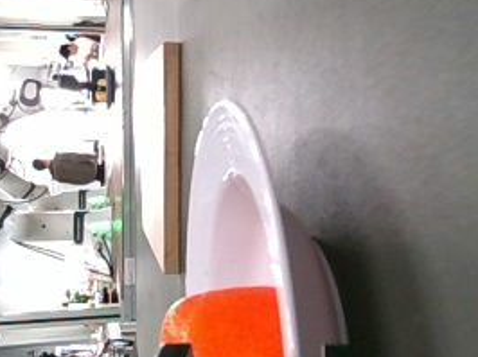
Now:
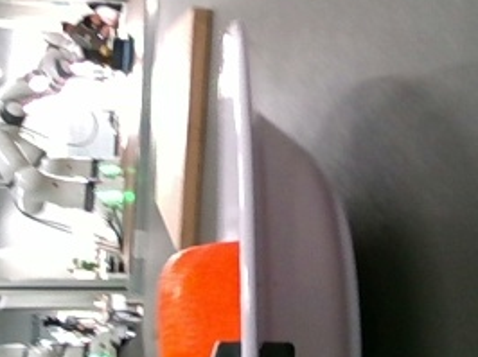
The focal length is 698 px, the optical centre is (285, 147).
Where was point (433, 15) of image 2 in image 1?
[345, 53]
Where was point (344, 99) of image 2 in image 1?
[288, 124]
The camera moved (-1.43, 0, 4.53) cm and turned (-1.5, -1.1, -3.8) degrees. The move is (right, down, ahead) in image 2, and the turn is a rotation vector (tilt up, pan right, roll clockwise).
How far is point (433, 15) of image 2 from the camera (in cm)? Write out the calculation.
Same point in image 1: (345, 53)
Lens distortion: small
Without the rotation = (345, 53) rotated by (1.5, 1.1, 3.8) degrees = (366, 39)
Shift in x = 366 - 433 = -67 px
Pixels from centre = 366 - 285 = 81 px
Depth = (focal length * move right - pixels from centre * move ahead) / shift = (698 * (-1.43) - 81 * 4.53) / (-67) = (-998.14 - 366.93) / (-67) = -1365.07 / (-67) = 20.4 cm
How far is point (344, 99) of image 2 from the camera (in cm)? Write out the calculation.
Same point in image 1: (288, 124)
Lens distortion: small
Without the rotation = (288, 124) rotated by (1.5, 1.1, 3.8) degrees = (304, 106)
Shift in x = 304 - 344 = -40 px
Pixels from centre = 304 - 285 = 19 px
Depth = (focal length * move right - pixels from centre * move ahead) / shift = (698 * (-1.43) - 19 * 4.53) / (-40) = (-998.14 - 86.07) / (-40) = -1084.21 / (-40) = 27.1 cm
